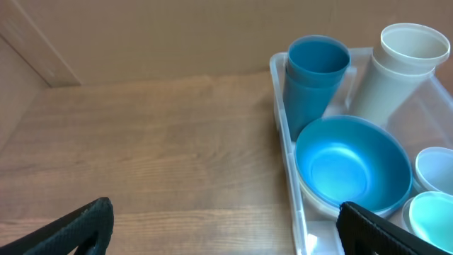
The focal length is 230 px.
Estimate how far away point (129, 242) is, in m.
0.40
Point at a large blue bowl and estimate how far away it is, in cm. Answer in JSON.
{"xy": [352, 163], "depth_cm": 42.3}
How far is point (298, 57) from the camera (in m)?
0.37
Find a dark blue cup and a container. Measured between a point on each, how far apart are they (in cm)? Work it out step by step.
Dark blue cup: pixel (318, 63), depth ≈ 37.6 cm
Container: pixel (420, 121), depth ≈ 41.0 cm
Gap in the image plane ≈ 22.0 cm
Depth gap = 41.0 - 37.6 = 3.4 cm
Total distance = √(gap in the image plane² + depth gap²) = √(22.0² + 3.4²) = 22.3 cm
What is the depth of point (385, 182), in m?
0.38
